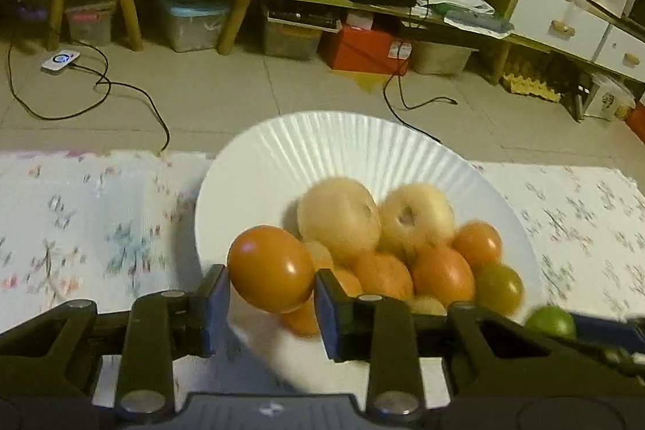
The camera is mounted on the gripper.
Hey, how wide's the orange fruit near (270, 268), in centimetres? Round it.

3 centimetres

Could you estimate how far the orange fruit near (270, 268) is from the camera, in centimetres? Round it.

15 centimetres

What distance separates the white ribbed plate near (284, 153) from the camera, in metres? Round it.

0.27 metres

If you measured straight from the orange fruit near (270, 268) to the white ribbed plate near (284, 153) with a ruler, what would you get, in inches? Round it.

5 inches

